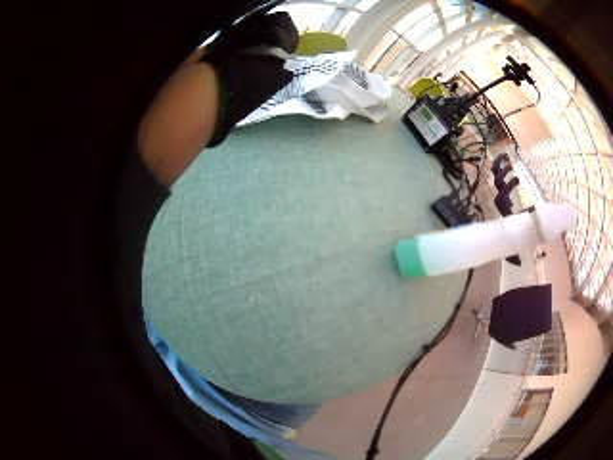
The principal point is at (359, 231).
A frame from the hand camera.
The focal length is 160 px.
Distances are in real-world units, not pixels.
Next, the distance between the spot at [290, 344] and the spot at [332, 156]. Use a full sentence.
The Euclidean distance from the spot at [290, 344] to the spot at [332, 156] measures 241 mm.
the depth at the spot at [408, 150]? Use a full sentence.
Measured from the camera, the spot at [408, 150] is 305 mm away.
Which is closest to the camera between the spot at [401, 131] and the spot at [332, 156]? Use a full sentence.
Of the spot at [332, 156] and the spot at [401, 131], the one nearer the lens is the spot at [332, 156].
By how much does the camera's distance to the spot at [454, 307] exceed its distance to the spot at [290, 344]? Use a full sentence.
Behind the spot at [290, 344], at a greater camera distance, sits the spot at [454, 307], by 125 mm.
